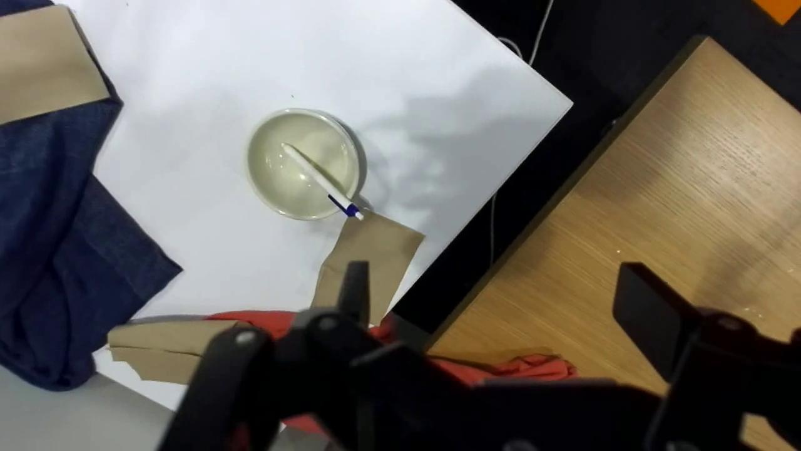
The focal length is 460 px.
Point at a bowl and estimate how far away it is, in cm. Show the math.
Position in the image: (307, 129)
Opposite edges: (247, 164), (358, 164)
Apparent span = 358 - 247 = 111 px
Physical span ≈ 13.2 cm
Distance from the camera = focal length · physical span / apparent span = 460 · 13.2 / 111 = 54.7 cm
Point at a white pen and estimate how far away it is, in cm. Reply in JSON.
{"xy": [338, 196], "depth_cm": 52.7}
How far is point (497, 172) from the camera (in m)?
0.58
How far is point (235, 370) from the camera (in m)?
0.10
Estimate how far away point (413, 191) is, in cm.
60.0
